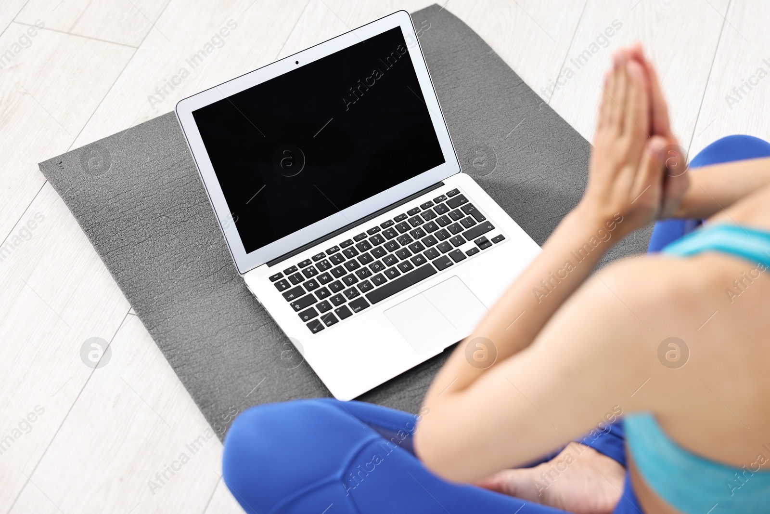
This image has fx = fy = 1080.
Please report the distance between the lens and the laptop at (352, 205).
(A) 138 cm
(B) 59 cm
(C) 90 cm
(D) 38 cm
A

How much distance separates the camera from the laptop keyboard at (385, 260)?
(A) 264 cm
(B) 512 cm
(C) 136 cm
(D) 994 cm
C

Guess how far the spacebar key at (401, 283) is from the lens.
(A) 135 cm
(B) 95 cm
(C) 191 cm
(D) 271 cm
A

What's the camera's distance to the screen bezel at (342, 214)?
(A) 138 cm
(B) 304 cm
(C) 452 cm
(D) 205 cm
A

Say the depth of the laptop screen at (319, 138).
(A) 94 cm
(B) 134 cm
B

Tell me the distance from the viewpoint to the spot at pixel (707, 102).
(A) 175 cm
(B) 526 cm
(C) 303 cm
A

